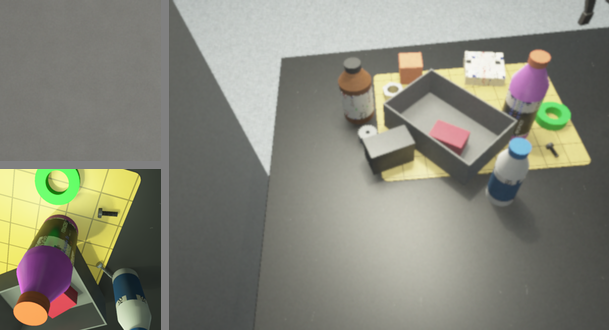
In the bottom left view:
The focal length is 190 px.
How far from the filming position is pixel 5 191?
0.281 meters

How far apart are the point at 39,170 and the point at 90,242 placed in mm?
137

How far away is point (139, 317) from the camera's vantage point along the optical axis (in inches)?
10.00

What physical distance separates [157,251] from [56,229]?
0.183 metres

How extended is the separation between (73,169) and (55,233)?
8.8cm

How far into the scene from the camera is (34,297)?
16.0cm

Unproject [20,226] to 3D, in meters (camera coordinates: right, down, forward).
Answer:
(-0.101, -0.038, 0.309)

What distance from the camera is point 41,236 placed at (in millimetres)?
228

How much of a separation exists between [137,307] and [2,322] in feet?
0.866

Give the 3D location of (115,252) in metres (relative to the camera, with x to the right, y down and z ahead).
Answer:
(0.060, 0.006, 0.327)

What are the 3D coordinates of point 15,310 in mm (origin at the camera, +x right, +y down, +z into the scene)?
(-56, 53, 161)

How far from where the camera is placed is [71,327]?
35.2 cm

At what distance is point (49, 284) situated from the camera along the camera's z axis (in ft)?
0.587

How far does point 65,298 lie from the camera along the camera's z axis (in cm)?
33.7

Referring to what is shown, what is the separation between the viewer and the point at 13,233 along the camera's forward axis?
1.036 feet

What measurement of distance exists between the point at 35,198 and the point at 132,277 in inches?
8.06

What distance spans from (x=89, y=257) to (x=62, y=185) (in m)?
0.131

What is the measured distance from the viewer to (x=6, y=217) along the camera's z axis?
0.302m
